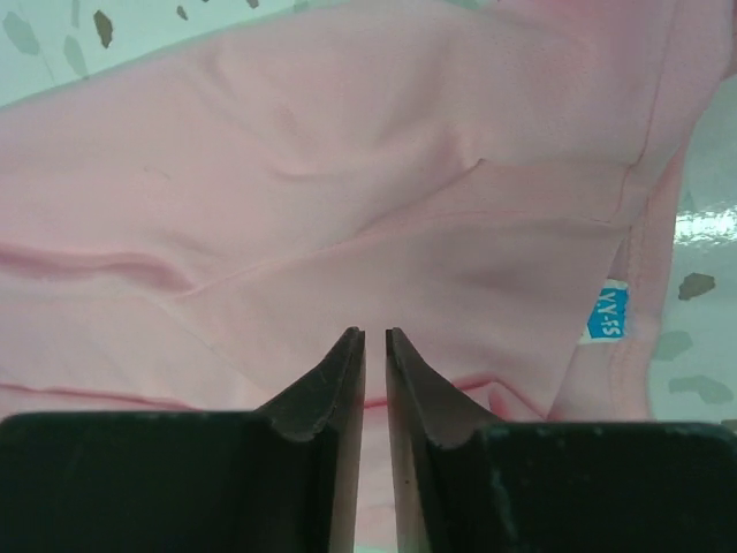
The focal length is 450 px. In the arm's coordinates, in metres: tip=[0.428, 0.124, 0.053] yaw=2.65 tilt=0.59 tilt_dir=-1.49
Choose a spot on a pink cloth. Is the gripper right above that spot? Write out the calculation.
Pink cloth: pixel (435, 169)
Spot straight below the gripper: (406, 294)
Offset right in the picture: about 0.011 m
Offset up in the picture: about 0.050 m
Picture right, in the arm's axes = (cos(yaw), sin(yaw)) = (cos(2.65), sin(2.65)) = (-0.882, 0.472)
Picture up, in the arm's axes = (-sin(yaw), cos(yaw)) = (-0.472, -0.882)
Move = offset right * picture right + offset up * picture up = 0.011 * (-0.882, 0.472) + 0.050 * (-0.472, -0.882) = (-0.033, -0.039) m
Goal = tip + move = (0.428, 0.124) + (-0.033, -0.039) = (0.395, 0.085) m
Distance to move = sqrt((-0.033)^2 + (-0.039)^2) = 0.051 m
Lined up (within 0.02 m)? 0.051 >= 0.02, so no
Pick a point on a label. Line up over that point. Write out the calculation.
Label: pixel (607, 322)
Spot straight below the gripper: (406, 294)
Offset right in the picture: about 0.075 m
Offset up in the picture: about 0.000 m
Picture right, in the arm's axes = (cos(yaw), sin(yaw)) = (cos(2.65), sin(2.65)) = (-0.882, 0.472)
Picture up, in the arm's axes = (-sin(yaw), cos(yaw)) = (-0.472, -0.882)
Move = offset right * picture right + offset up * picture up = 0.075 * (-0.882, 0.472) + 0.000 * (-0.472, -0.882) = (-0.066, 0.035) m
Goal = tip + move = (0.428, 0.124) + (-0.066, 0.035) = (0.362, 0.159) m
Distance to move = sqrt((-0.066)^2 + 0.035^2) = 0.075 m
Lined up before moving (within 0.02 m)? 0.075 >= 0.02, so no
